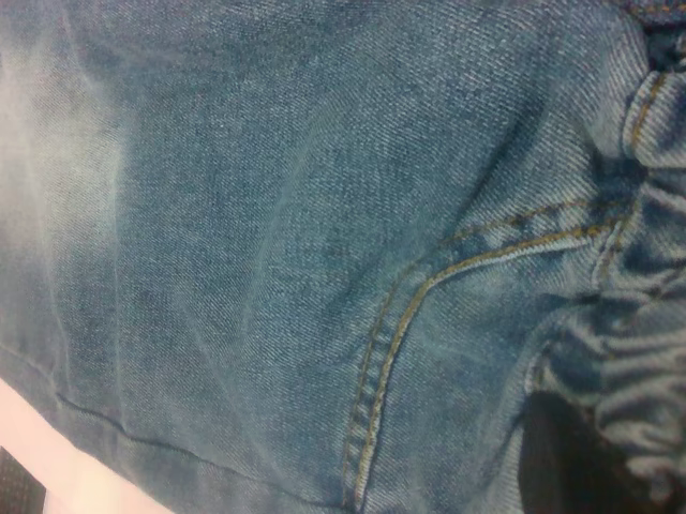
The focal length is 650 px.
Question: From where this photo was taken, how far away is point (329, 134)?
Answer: 20.9 centimetres.

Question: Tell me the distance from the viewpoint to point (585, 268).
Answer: 16.8 centimetres.

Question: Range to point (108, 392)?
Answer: 29.0 centimetres.

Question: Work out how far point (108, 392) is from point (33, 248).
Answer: 9.6 centimetres.

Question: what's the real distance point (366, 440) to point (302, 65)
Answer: 12.5 centimetres.

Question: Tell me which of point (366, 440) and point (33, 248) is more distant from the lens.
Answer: Point (33, 248).

